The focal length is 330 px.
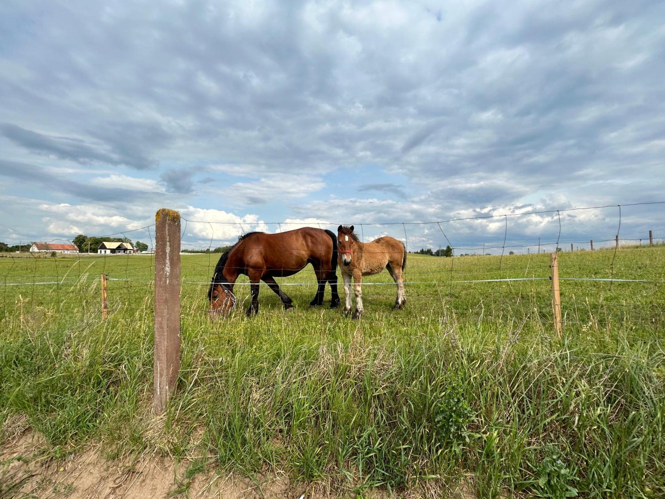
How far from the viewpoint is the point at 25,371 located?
3.38 metres

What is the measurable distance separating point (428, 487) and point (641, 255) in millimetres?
15677

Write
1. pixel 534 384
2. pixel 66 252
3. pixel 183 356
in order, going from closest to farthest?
pixel 534 384 → pixel 183 356 → pixel 66 252

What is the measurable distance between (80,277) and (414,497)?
6.53m

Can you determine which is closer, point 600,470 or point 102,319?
point 600,470

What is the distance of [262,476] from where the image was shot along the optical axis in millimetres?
2506

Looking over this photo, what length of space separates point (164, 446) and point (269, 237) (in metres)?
5.76

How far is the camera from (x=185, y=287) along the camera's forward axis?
11.6 m

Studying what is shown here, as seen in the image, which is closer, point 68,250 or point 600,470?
point 600,470

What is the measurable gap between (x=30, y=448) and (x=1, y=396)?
0.76 m

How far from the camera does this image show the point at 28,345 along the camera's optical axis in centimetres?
363

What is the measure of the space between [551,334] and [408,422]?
2006mm

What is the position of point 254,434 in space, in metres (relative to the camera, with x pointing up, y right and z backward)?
(-1.50, -0.63, -2.65)

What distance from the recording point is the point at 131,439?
2.74 metres

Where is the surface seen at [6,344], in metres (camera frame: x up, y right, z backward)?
(-1.08, -3.70, -3.70)

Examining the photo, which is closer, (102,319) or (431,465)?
(431,465)

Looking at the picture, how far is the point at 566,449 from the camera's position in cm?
236

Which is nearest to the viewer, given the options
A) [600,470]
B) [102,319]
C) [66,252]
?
[600,470]

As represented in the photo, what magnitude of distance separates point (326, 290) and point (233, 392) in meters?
7.12

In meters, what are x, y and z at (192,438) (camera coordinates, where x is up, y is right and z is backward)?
(-1.62, -1.20, -2.79)

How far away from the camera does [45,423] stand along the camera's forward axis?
2.93 m

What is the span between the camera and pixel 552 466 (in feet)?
7.39

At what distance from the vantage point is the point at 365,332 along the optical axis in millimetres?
4266
